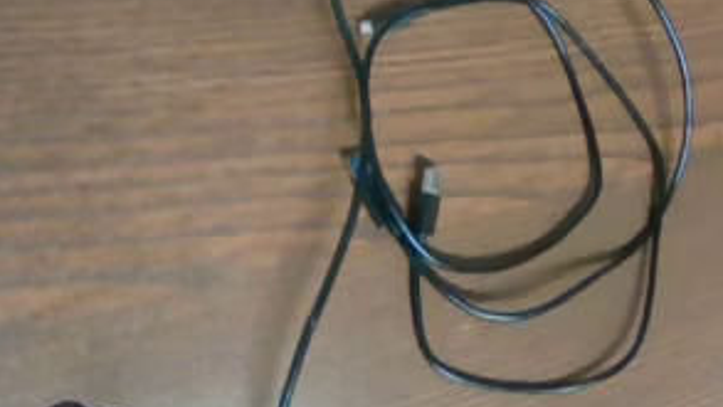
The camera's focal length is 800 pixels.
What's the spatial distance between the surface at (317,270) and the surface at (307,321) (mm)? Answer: around 25 mm
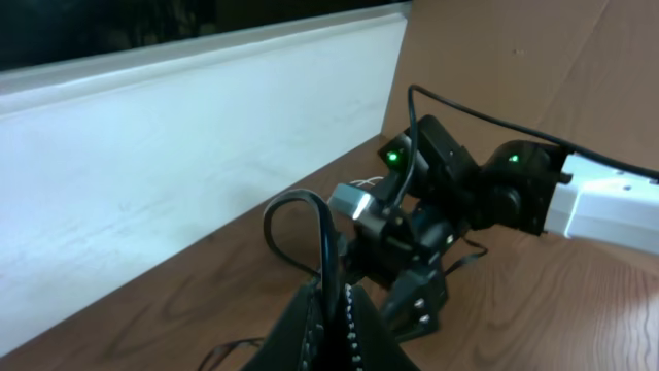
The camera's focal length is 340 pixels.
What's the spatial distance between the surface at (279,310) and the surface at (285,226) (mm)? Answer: around 208 mm
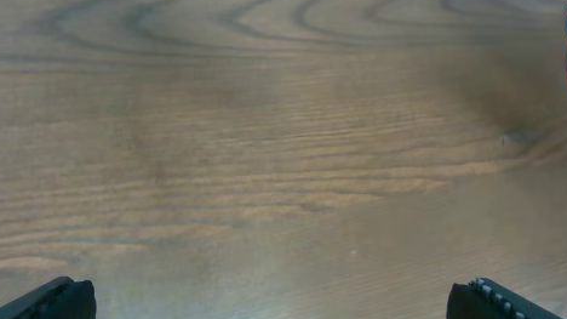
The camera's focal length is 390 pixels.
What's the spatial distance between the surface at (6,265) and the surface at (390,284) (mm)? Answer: around 392 mm
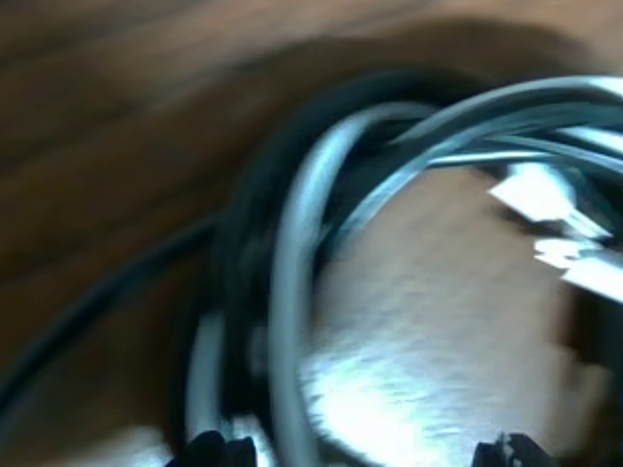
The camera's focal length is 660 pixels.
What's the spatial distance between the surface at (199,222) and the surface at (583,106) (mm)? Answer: around 66 mm
